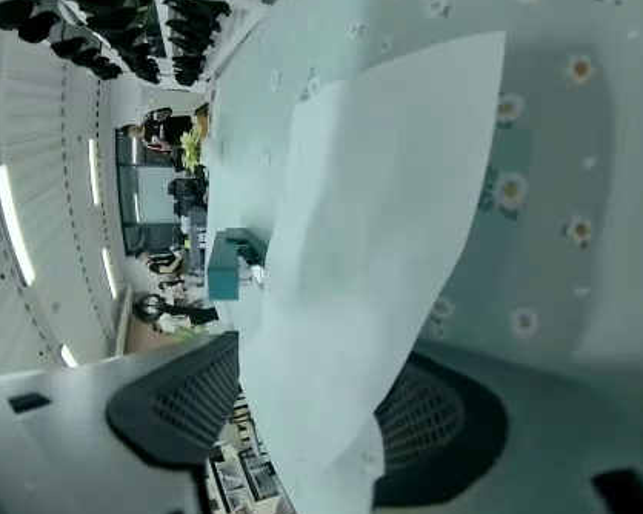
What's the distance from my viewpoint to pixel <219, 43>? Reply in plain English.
Pixel <219, 43> sits about 981 mm away.

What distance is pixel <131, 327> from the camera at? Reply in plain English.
Close to 4320 mm.

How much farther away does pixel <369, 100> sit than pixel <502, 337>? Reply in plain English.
Roughly 24 mm.

